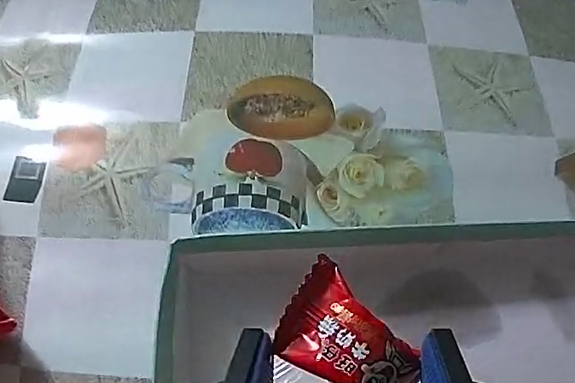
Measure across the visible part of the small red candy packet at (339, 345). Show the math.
Actual size ≈ 2.0 cm
Edge pixels: (311, 373), (372, 314)
Size in the image = √((372 - 311)² + (373 - 314)²) = 85 px
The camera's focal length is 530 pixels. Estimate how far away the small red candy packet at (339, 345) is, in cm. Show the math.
Distance = focal length · actual size / size in the image = 530 · 2.0 / 85 = 12.5 cm
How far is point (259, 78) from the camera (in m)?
0.263
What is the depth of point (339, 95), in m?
0.264
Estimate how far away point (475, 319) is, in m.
0.224
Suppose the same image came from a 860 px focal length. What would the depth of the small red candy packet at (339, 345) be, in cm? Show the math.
Distance = focal length · actual size / size in the image = 860 · 2.0 / 85 = 20.2 cm
